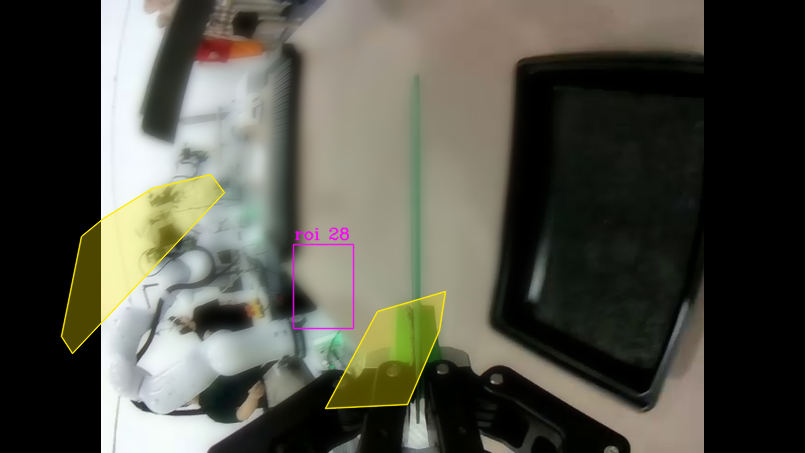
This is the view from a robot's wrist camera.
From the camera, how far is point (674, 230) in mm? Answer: Along the camera's viewing axis, point (674, 230) is 140 millimetres out.
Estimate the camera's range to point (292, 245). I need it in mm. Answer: The depth of point (292, 245) is 723 millimetres.
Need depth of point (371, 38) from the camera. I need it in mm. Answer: The distance from the camera to point (371, 38) is 394 millimetres.
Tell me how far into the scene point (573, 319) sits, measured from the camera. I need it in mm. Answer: Along the camera's viewing axis, point (573, 319) is 201 millimetres out.
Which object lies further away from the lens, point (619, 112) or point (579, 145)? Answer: Of point (619, 112) and point (579, 145), the one sitting further away is point (579, 145).
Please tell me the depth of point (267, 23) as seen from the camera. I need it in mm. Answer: Point (267, 23) sits 3134 millimetres from the camera.
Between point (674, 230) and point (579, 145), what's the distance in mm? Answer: A straight line from point (674, 230) to point (579, 145) would be 79 millimetres long.
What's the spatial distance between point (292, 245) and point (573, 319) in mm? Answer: As the crow flies, point (292, 245) to point (573, 319) is 635 millimetres.
